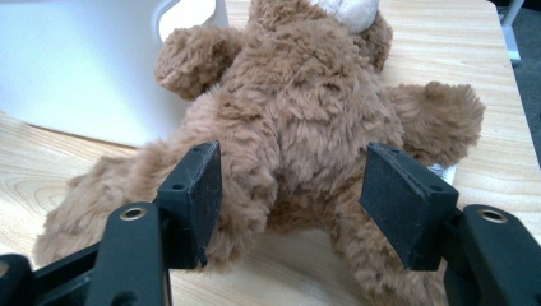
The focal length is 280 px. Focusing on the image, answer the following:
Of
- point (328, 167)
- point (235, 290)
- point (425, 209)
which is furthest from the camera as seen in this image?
point (235, 290)

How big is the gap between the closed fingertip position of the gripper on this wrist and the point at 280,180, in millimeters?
34

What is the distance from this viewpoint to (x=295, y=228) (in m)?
0.179

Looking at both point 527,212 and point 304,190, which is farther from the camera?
point 527,212

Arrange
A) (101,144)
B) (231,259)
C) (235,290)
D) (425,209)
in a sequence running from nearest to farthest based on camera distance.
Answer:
(425,209) < (231,259) < (235,290) < (101,144)

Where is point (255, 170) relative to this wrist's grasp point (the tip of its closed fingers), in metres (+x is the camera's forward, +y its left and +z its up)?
(0.009, 0.015, -0.001)

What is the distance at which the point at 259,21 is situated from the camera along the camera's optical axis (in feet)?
0.756

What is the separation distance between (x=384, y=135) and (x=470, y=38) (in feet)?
0.952

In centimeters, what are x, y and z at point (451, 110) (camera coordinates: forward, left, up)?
(17.7, -11.6, 2.7)

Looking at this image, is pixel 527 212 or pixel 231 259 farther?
pixel 527 212

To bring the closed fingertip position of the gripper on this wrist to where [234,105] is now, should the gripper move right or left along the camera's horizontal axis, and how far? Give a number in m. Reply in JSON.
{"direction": "left", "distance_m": 0.026}

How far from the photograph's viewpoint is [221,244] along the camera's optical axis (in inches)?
3.58

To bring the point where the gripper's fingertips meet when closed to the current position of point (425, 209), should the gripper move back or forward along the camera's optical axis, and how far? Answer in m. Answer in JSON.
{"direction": "back", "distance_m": 0.042}

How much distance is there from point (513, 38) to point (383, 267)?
1790 millimetres

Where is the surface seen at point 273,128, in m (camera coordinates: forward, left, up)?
(0.134, -0.002, 0.012)

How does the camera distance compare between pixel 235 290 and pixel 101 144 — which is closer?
pixel 235 290

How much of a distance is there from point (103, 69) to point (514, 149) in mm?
315

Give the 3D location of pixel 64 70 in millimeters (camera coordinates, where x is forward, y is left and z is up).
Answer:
(195, 146, 58)

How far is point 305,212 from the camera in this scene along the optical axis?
6.47 inches

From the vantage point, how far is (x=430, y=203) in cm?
6.9

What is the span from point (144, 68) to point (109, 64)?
2.4 centimetres

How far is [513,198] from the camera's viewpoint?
196 mm

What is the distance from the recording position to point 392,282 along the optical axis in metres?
0.120

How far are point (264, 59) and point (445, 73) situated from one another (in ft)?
0.802

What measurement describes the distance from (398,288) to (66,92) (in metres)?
0.261

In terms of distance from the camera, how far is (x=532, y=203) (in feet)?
0.631

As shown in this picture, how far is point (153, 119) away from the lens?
225 millimetres
